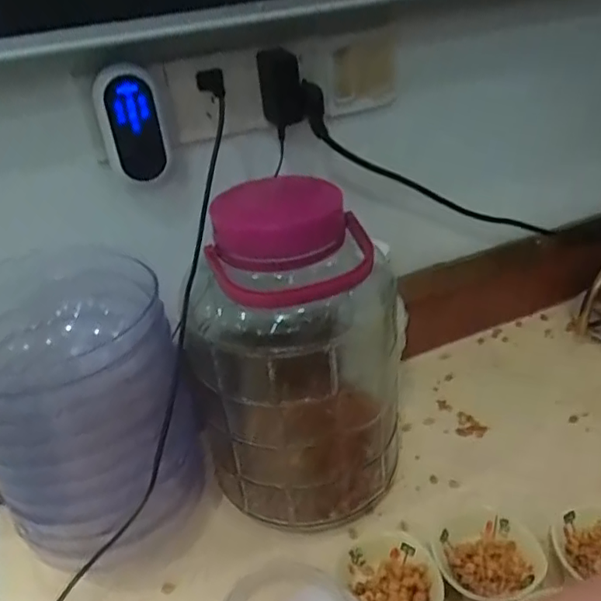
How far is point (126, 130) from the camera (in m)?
0.568
